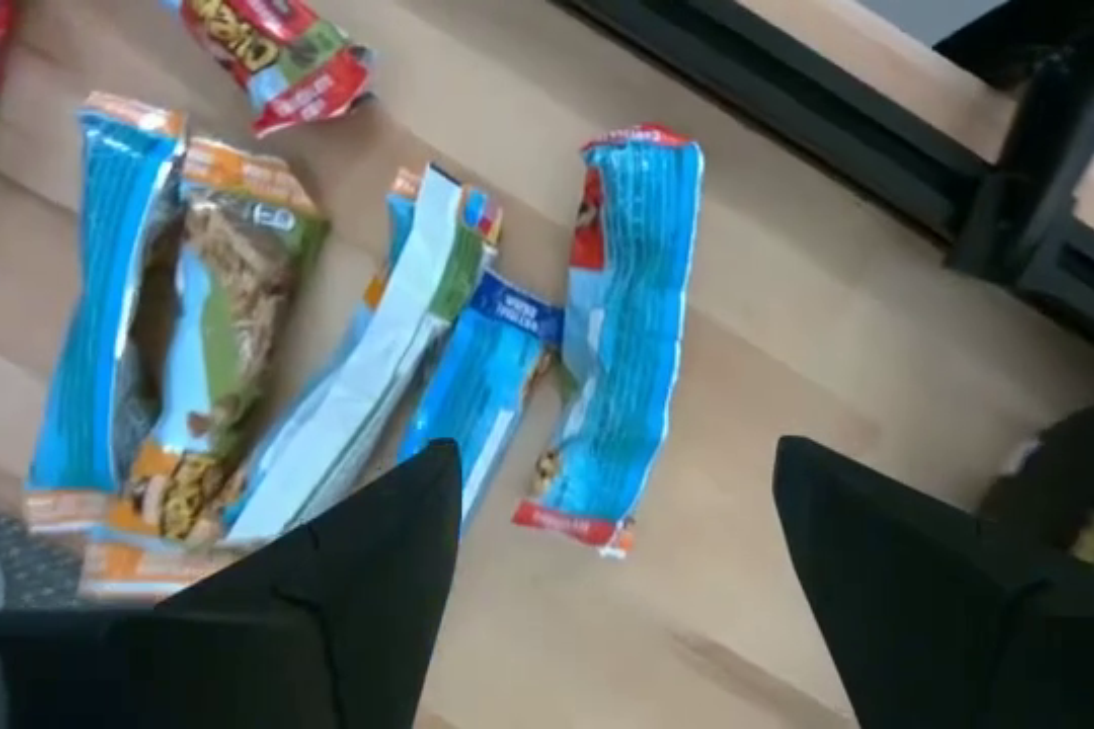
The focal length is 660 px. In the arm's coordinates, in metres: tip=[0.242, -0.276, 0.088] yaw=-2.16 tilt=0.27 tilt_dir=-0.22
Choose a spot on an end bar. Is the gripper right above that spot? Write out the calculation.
End bar: pixel (627, 327)
Going straight down, the gripper lands at: (637, 399)
Offset right in the image ≈ -0.003 m
Offset up in the image ≈ 0.019 m
Image right, in the arm's axes = (cos(yaw), sin(yaw)) = (cos(-2.16), sin(-2.16)) = (-0.556, -0.831)
Image up, in the arm's axes = (-sin(yaw), cos(yaw)) = (0.831, -0.556)
Move = offset right × image right + offset up × image up = -0.003 × (-0.556, -0.831) + 0.019 × (0.831, -0.556) = (0.017, -0.008) m
Target = tip + move = (0.242, -0.276) + (0.017, -0.008) = (0.259, -0.284) m
Length of the move = √(0.017² + (-0.008)²) = 0.019 m
Lined up (within 0.02 m)? 0.019 < 0.02, so yes
